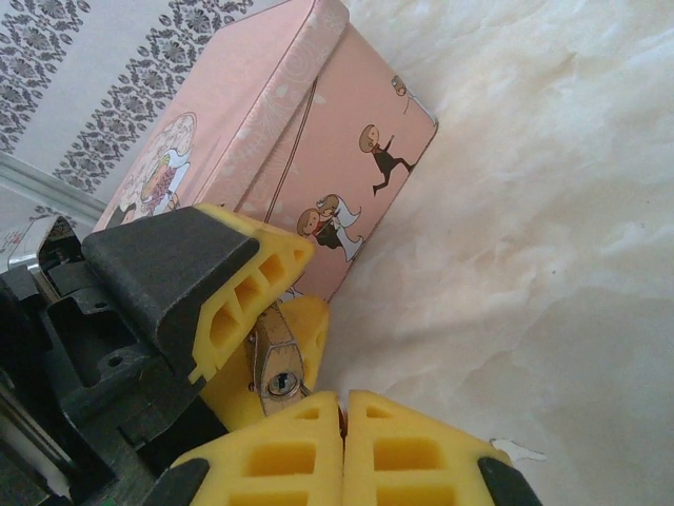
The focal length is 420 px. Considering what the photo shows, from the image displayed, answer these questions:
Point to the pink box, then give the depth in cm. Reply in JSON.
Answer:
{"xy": [242, 136], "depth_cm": 16.3}

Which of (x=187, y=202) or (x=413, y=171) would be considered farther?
(x=413, y=171)

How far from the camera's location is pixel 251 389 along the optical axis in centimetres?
12.6

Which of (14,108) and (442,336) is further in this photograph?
(14,108)

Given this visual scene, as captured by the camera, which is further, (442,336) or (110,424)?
(442,336)

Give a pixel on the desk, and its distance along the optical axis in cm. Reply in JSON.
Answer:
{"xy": [547, 211], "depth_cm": 15.1}

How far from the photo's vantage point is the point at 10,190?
0.715 m

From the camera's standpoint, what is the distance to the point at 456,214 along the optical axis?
0.591ft

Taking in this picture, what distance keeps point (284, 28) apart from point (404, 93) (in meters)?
0.059

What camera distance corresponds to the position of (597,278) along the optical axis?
0.129 meters

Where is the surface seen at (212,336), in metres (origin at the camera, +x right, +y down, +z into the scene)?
(-0.032, 0.020, 0.105)

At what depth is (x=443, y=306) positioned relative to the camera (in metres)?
0.165

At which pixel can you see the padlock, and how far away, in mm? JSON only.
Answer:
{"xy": [276, 369], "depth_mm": 130}

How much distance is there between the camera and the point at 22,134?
66.7 cm

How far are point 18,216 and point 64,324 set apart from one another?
780 millimetres

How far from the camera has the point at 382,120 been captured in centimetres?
18.8

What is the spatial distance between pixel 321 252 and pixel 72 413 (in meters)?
0.131

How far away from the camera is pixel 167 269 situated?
10.9 centimetres

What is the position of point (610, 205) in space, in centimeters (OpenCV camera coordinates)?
(9.0, -1.7, 13.5)
